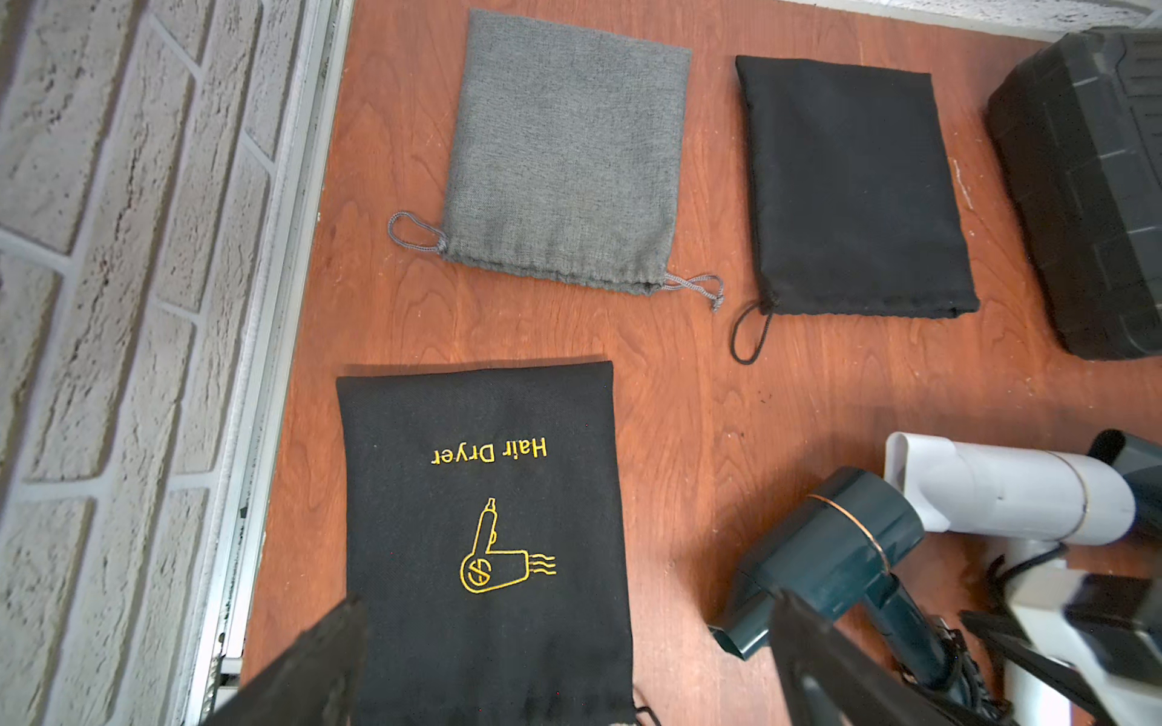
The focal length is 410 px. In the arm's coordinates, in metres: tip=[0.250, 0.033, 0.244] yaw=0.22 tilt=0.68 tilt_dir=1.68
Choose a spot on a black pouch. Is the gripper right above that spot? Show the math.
Black pouch: pixel (486, 540)
Going straight down, the gripper lands at: (545, 508)
Error right in the picture ~ -0.045 m
Error up in the picture ~ -0.022 m
Picture right, in the arm's axes = (cos(yaw), sin(yaw)) = (cos(0.22), sin(0.22)) = (0.976, 0.218)
Picture up, in the arm's axes = (-sin(yaw), cos(yaw)) = (-0.218, 0.976)
Move = error right * picture right + error up * picture up = -0.045 * (0.976, 0.218) + (-0.022) * (-0.218, 0.976) = (-0.039, -0.031) m
Target = tip + move = (0.250, 0.033) + (-0.039, -0.031) = (0.211, 0.002) m
Distance to move = sqrt((-0.039)**2 + (-0.031)**2) = 0.050 m
Lined up (within 0.02 m)? 0.050 >= 0.02, so no
